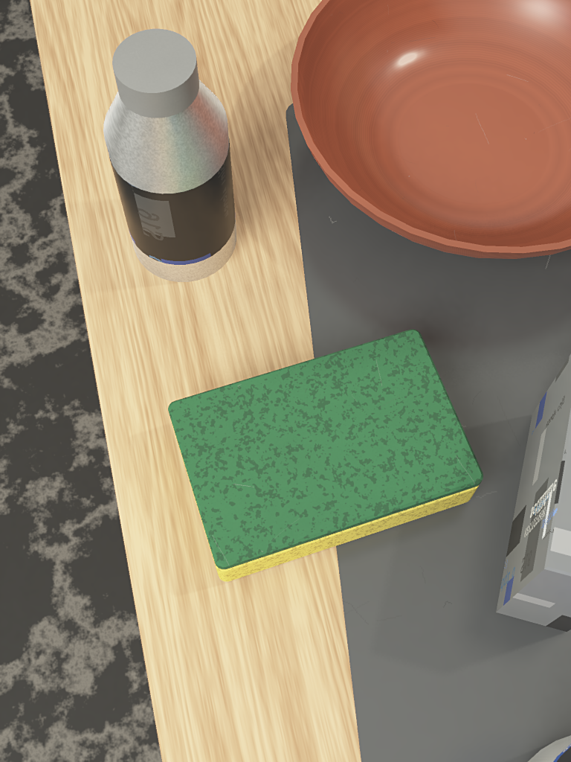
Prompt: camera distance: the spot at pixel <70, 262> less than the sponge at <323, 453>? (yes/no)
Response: No.

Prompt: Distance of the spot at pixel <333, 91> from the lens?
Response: 444 millimeters.

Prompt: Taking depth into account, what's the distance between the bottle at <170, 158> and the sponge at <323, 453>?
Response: 126 millimeters.

